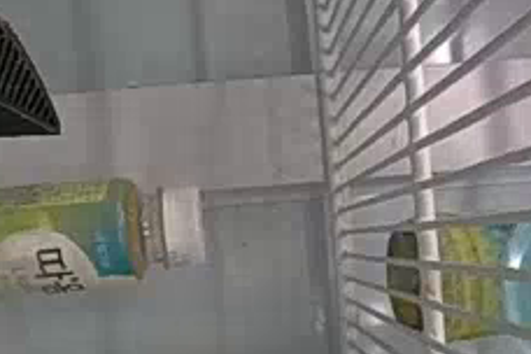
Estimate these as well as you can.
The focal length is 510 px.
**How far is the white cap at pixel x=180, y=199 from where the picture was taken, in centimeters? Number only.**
24.6

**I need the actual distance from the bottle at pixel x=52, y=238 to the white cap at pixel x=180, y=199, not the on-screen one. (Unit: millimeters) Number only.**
62

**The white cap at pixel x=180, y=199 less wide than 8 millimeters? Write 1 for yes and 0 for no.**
0

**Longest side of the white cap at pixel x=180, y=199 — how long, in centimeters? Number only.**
3.7

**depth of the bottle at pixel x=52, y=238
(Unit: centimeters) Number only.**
23.2

